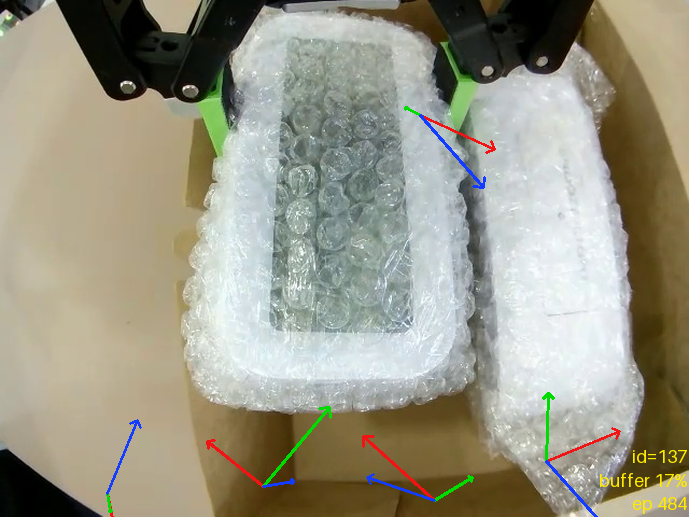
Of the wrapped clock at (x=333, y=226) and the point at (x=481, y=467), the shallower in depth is the wrapped clock at (x=333, y=226).
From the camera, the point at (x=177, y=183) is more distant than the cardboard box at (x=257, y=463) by 4 inches.
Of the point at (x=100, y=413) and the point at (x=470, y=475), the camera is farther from the point at (x=100, y=413).
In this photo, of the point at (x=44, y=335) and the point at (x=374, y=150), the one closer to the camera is the point at (x=374, y=150).
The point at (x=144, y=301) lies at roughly 9 inches from the camera.
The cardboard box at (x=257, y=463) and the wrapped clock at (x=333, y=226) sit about 5 inches from each other.
